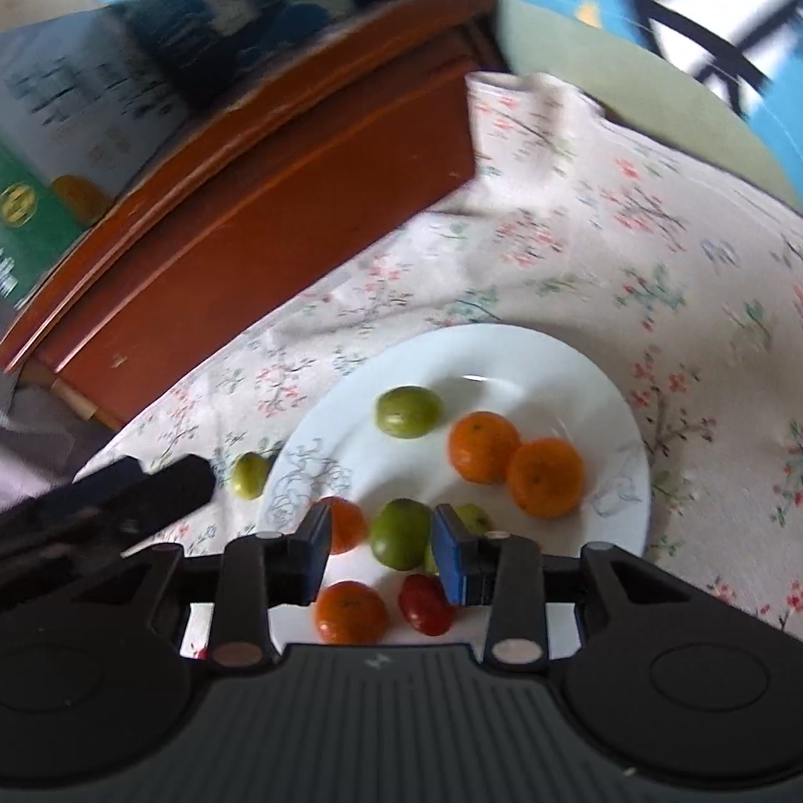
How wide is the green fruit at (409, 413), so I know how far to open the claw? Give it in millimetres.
Around 34mm
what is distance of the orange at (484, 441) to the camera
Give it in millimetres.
Around 202mm
